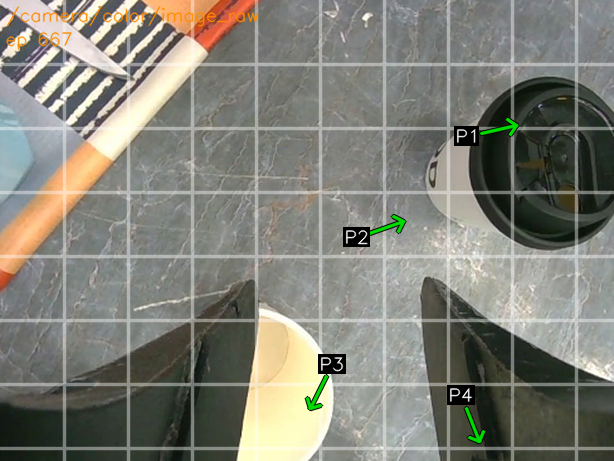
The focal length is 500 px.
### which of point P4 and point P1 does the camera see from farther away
point P1

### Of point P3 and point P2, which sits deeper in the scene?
point P2

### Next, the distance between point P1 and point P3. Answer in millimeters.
175

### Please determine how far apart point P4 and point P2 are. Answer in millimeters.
277

